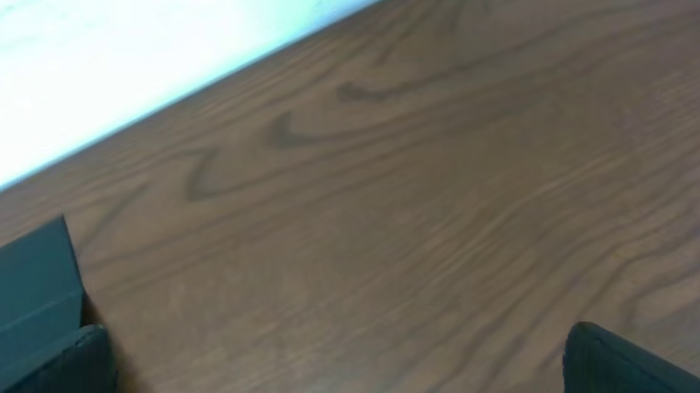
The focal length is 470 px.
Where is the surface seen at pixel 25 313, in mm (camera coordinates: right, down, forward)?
(-298, 108, 412)

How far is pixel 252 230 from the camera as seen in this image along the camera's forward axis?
408 millimetres

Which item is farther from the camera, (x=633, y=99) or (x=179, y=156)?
(x=179, y=156)

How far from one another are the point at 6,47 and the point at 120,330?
0.25 meters

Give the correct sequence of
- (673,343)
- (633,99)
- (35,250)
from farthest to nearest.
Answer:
1. (35,250)
2. (633,99)
3. (673,343)

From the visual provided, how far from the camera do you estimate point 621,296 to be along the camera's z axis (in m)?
0.36

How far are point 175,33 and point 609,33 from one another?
37.7 centimetres

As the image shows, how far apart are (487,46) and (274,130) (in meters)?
0.21

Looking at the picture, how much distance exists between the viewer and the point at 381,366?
14.40 inches

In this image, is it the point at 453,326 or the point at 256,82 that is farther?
the point at 256,82

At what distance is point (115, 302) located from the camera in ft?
1.34

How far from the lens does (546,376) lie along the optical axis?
0.35 metres

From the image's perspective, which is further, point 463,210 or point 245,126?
point 245,126

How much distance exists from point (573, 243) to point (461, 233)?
8.5 centimetres

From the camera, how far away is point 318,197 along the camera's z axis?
16.05 inches

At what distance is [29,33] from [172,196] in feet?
0.56

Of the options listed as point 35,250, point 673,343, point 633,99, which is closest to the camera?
point 673,343

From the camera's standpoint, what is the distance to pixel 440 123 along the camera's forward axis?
410 millimetres

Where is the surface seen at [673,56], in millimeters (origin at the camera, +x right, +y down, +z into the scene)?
(273, -119, 398)

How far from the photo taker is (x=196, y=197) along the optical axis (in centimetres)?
42.3

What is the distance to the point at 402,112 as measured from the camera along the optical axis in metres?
0.42

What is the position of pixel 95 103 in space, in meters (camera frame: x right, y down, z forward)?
(-0.236, -0.086, 0.418)

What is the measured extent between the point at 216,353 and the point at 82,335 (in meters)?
0.32
